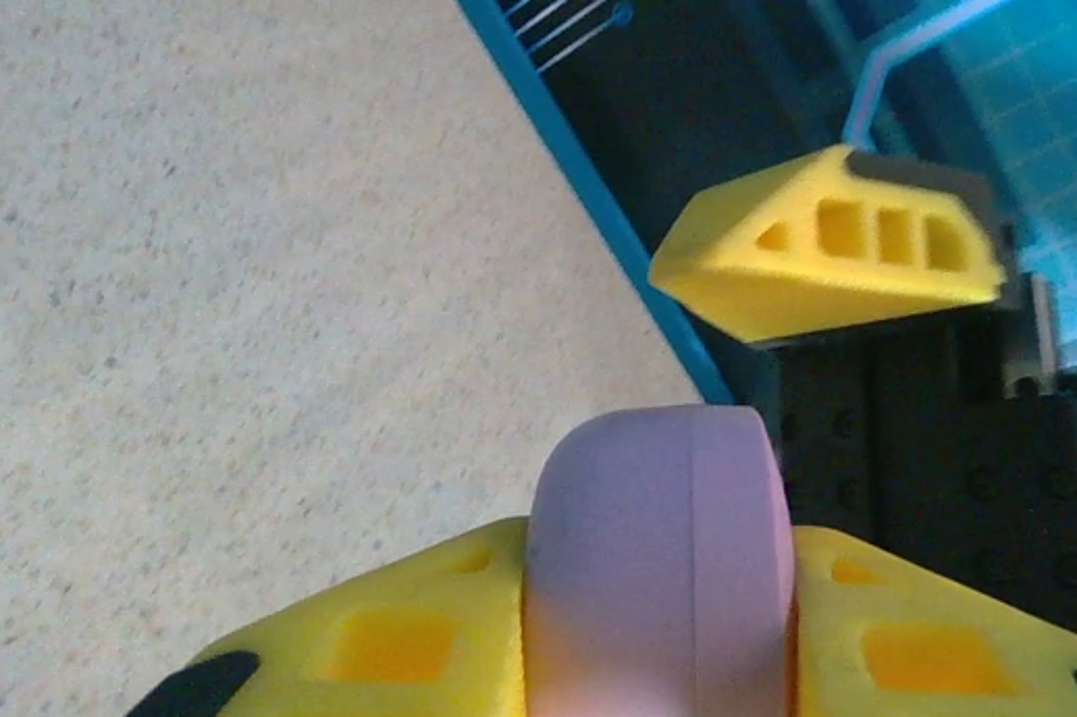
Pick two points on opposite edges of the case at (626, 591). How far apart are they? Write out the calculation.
Real span: about 2.4 cm
Opposite edges: (529, 591), (791, 591)
Span in the image = 791 - 529 = 262 px
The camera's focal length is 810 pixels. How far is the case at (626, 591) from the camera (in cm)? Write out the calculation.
Depth = focal length * real span / span in the image = 810 * 2.4 / 262 = 7.4 cm
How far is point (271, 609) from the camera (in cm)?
33.8
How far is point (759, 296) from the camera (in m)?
0.14
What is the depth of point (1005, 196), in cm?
62.4
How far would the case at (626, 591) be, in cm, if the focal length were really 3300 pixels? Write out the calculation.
Depth = focal length * real span / span in the image = 3300 * 2.4 / 262 = 30.2 cm
